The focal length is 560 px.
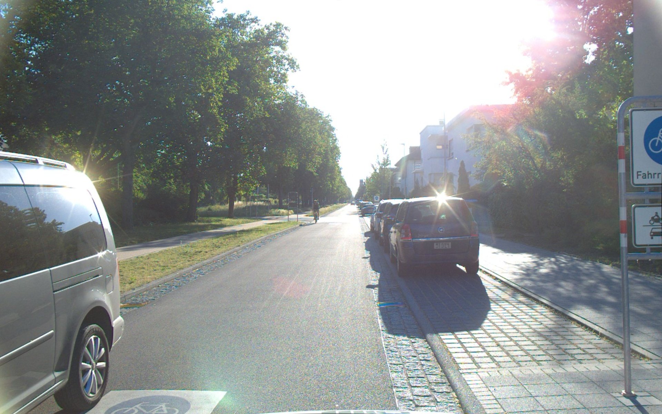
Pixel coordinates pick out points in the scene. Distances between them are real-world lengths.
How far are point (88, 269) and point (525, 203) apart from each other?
17.6m

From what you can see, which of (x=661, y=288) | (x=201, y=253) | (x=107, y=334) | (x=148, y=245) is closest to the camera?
(x=107, y=334)

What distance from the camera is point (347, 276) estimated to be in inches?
478

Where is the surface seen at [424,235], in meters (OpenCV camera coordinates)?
(1.79, 0.61, 11.35)

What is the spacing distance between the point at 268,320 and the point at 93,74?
20293 millimetres

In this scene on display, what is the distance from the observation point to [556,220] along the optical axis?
77.4ft

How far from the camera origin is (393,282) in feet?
37.5

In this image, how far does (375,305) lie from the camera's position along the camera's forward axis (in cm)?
893

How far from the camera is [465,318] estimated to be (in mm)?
7538

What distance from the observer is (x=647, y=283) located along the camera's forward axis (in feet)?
30.3

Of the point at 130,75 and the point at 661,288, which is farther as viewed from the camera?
the point at 130,75

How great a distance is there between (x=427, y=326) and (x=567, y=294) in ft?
9.80

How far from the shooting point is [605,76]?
94.6 feet

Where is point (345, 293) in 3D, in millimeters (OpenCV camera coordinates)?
(163, 1516, 9870)

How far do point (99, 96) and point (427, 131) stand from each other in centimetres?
4713

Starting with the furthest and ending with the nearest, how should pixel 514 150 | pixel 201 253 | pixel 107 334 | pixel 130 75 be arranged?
pixel 130 75 > pixel 514 150 > pixel 201 253 > pixel 107 334

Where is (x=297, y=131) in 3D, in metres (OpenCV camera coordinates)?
(-2.96, -5.24, 42.39)

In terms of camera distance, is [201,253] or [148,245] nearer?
[201,253]

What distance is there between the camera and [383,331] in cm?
703

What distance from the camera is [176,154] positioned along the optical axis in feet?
113

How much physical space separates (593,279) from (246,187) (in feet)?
121

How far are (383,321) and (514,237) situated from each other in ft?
47.9

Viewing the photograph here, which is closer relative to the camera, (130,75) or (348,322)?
(348,322)
